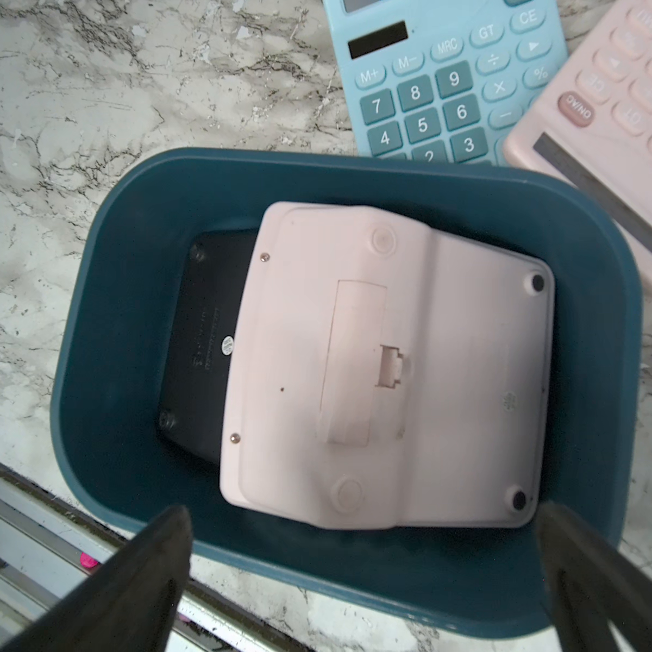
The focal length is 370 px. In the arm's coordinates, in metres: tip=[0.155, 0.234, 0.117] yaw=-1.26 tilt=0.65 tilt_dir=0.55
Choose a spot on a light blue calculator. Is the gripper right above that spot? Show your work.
Light blue calculator: at (440, 85)
Going straight down, the gripper lands at: (376, 490)
Gap right in the picture: about 0.030 m
Gap up in the picture: about 0.190 m
Picture right, in the arm's axes = (cos(yaw), sin(yaw)) = (cos(-1.26), sin(-1.26)) = (0.306, -0.952)
Picture up, in the arm's axes = (-sin(yaw), cos(yaw)) = (0.952, 0.306)
Move = gap right * picture right + gap up * picture up = 0.030 * (0.306, -0.952) + 0.190 * (0.952, 0.306) = (0.190, 0.030) m
Target = tip + move = (0.155, 0.234) + (0.190, 0.030) = (0.345, 0.264) m
Distance to move = sqrt(0.190^2 + 0.030^2) = 0.192 m
Lined up (within 0.02 m)? 0.192 >= 0.02, so no
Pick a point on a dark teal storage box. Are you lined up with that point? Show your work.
Dark teal storage box: at (114, 338)
Going straight down, the gripper lands at: (376, 490)
Gap right in the picture: about -0.145 m
Gap up in the picture: about 0.058 m
Picture right, in the arm's axes = (cos(yaw), sin(yaw)) = (cos(-1.26), sin(-1.26)) = (0.306, -0.952)
Picture up, in the arm's axes = (-sin(yaw), cos(yaw)) = (0.952, 0.306)
Move = gap right * picture right + gap up * picture up = -0.145 * (0.306, -0.952) + 0.058 * (0.952, 0.306) = (0.011, 0.156) m
Target = tip + move = (0.155, 0.234) + (0.011, 0.156) = (0.166, 0.390) m
Distance to move = sqrt(0.011^2 + 0.156^2) = 0.156 m
Lined up (within 0.02 m)? 0.156 >= 0.02, so no
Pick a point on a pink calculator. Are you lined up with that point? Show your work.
Pink calculator: at (394, 368)
Going straight down, the gripper lands at: (376, 490)
Gap right in the picture: about 0.007 m
Gap up in the picture: about 0.042 m
Picture right, in the arm's axes = (cos(yaw), sin(yaw)) = (cos(-1.26), sin(-1.26)) = (0.306, -0.952)
Picture up, in the arm's axes = (-sin(yaw), cos(yaw)) = (0.952, 0.306)
Move = gap right * picture right + gap up * picture up = 0.007 * (0.306, -0.952) + 0.042 * (0.952, 0.306) = (0.042, 0.006) m
Target = tip + move = (0.155, 0.234) + (0.042, 0.006) = (0.197, 0.240) m
Distance to move = sqrt(0.042^2 + 0.006^2) = 0.042 m
Lined up (within 0.02 m)? 0.042 >= 0.02, so no
